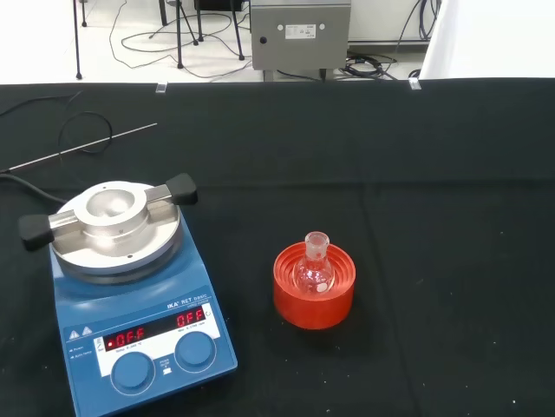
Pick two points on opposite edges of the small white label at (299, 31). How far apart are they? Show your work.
Actual size ≈ 13.1 cm
Edges: (285, 32), (315, 31)
Size in the image = √((315 − 285)² + (32 − 31)²) = 30 px
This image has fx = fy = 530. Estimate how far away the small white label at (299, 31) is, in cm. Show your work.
Distance = focal length × actual size ÷ size in the image = 530 × 13.1 ÷ 30 = 231.4 cm
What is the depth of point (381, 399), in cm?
54.2
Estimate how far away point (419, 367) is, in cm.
56.9
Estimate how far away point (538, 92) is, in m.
1.027
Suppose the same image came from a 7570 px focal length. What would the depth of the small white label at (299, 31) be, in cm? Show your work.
Distance = focal length × actual size ÷ size in the image = 7570 × 13.1 ÷ 30 = 3305.6 cm
